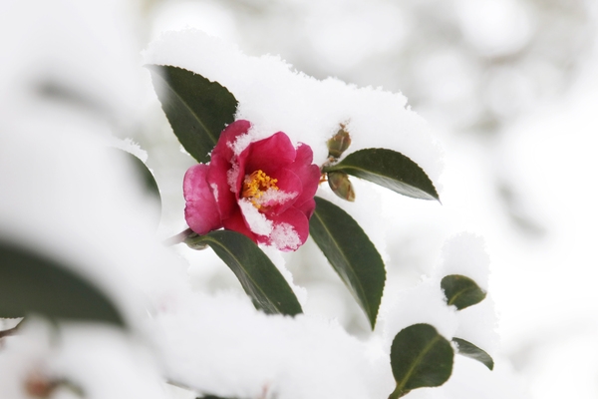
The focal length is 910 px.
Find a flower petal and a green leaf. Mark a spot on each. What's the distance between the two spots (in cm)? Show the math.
Flower petal: at (199, 200), depth ≈ 35.2 cm
Green leaf: at (350, 254), depth ≈ 40.6 cm
Difference across the image ≈ 6.6 cm
Depth difference = 40.6 - 35.2 = 5.4 cm
Total distance = sqrt(difference across the image^2 + depth difference^2) = sqrt(6.6^2 + 5.4^2) = 8.5 cm
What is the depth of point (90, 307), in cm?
22.8
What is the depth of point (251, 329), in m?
0.30
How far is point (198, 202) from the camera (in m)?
0.35
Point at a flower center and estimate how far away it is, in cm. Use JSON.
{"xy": [257, 187], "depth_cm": 37.1}
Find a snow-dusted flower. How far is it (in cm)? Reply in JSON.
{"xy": [254, 189], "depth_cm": 36.9}
